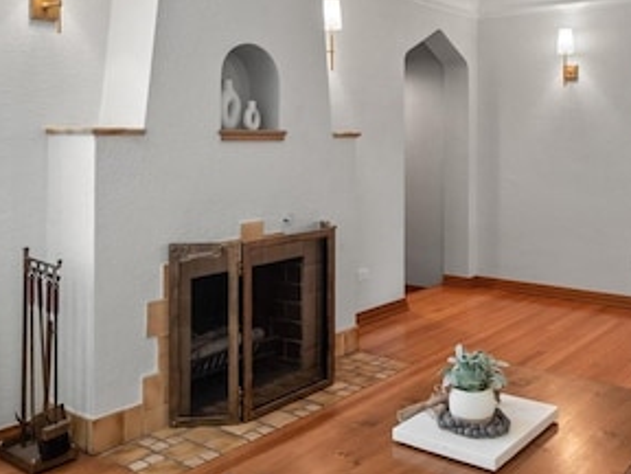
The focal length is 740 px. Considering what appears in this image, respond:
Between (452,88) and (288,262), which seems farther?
(452,88)

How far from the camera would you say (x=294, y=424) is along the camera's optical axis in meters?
3.54

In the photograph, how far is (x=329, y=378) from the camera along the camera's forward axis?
4.09m

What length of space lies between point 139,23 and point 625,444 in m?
2.57

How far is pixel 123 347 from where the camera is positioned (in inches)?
130

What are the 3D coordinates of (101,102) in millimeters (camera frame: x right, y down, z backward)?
(-983, -637, -3480)

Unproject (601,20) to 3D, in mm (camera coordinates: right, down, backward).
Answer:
(2244, -1685, -5455)

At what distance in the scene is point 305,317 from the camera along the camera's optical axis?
4.00m

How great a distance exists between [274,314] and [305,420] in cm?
70

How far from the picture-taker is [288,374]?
13.0ft

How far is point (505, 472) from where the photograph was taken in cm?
195

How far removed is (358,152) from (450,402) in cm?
303

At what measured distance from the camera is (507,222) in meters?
6.19

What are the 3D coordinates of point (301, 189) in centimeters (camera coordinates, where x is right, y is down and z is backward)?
(-7, -27, -405)

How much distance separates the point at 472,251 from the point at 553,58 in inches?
69.8

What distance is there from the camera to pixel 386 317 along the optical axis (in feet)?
17.8

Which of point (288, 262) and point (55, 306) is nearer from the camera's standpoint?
point (55, 306)

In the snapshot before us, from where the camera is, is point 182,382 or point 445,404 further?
point 182,382

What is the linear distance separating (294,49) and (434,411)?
2.31 metres

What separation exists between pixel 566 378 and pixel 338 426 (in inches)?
35.8

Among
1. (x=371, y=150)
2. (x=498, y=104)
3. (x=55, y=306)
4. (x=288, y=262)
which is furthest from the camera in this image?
(x=498, y=104)

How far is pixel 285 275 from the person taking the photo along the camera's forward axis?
408 centimetres

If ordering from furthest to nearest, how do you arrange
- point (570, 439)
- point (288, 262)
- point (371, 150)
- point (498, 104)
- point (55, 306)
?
point (498, 104)
point (371, 150)
point (288, 262)
point (55, 306)
point (570, 439)
